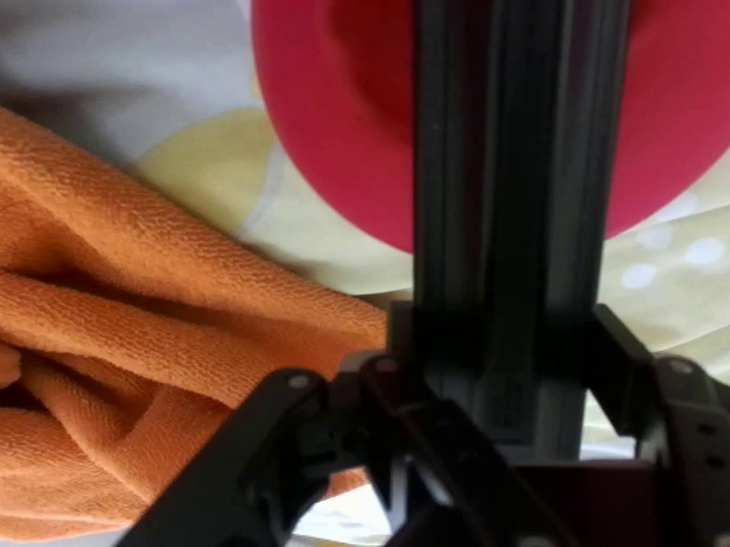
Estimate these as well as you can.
> How far do you reckon the pink bowl at pixel (313, 121) is from the remote at pixel (510, 152)? Round it.
Approximately 6 cm
> Not the pixel distance, the real one: how far is the spot at (53, 215) from the spot at (48, 317)? Round it.
Approximately 4 cm
> Depth reading at the pink bowl at pixel (313, 121)? Round it.
Approximately 16 cm
> The spot at (68, 414) from the spot at (316, 86), distance? Round it.
Approximately 18 cm
> I'd like the distance from the camera to the remote at pixel (510, 152). Round it.
Approximately 12 cm
